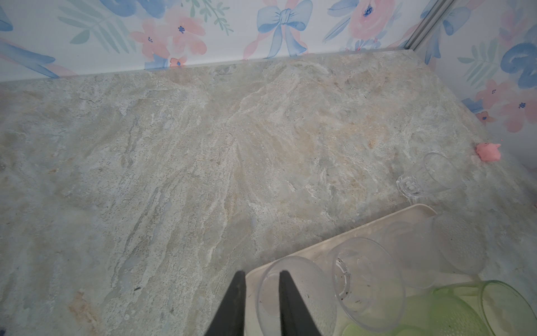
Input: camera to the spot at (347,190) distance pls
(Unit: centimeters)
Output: Its depth is about 36.0 centimeters.
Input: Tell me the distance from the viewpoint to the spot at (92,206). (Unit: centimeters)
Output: Somewhere near 28.1 centimeters.
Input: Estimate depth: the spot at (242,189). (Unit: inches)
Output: Roughly 12.9 inches.
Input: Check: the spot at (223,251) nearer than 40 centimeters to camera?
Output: Yes.
